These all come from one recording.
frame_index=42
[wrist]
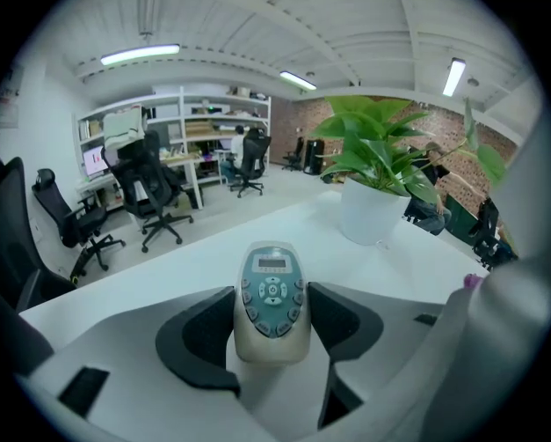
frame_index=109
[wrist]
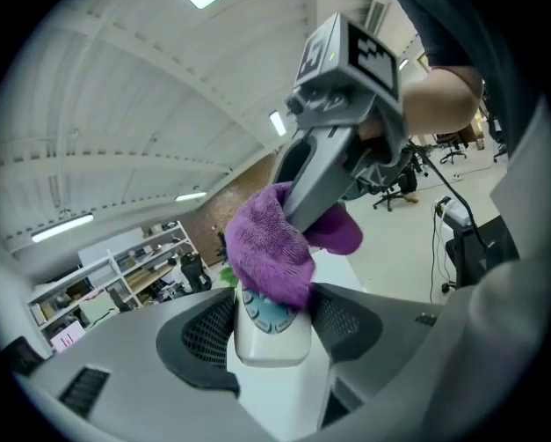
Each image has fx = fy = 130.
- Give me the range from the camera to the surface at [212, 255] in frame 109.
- about 5.36 m
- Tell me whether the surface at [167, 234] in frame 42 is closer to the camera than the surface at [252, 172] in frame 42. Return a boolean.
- true
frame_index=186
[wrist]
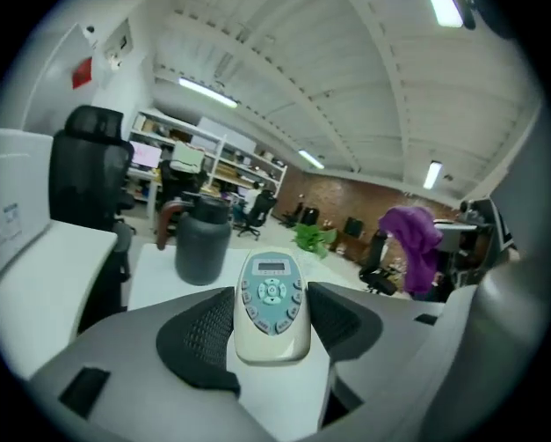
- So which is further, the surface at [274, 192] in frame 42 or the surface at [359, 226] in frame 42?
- the surface at [274, 192] in frame 42
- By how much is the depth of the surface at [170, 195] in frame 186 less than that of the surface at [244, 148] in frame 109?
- 2.50 m
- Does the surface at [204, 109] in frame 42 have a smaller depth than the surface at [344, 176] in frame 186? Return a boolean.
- true
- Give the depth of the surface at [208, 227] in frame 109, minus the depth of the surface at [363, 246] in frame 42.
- 4.92 m
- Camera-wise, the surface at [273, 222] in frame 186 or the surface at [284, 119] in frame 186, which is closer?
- the surface at [284, 119] in frame 186
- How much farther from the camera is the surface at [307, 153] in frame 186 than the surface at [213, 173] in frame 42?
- 0.70 m
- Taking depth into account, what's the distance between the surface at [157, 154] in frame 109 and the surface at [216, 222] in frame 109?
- about 3.44 m
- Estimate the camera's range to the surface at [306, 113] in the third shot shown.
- about 2.09 m
